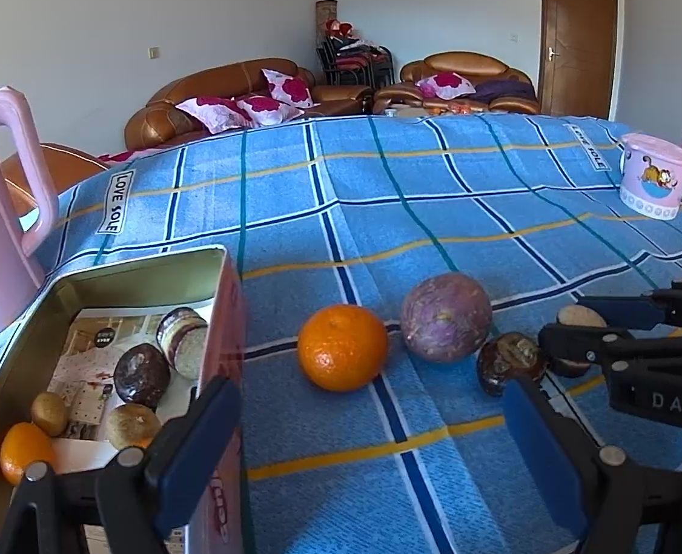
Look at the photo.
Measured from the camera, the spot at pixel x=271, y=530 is thirteen centimetres away.
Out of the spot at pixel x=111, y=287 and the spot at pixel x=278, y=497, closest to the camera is the spot at pixel x=278, y=497.
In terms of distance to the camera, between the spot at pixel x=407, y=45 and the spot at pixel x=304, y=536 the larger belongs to the spot at pixel x=407, y=45.
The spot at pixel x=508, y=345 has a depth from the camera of seventeen centimetres.
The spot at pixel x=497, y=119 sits forty-four centimetres from the camera.
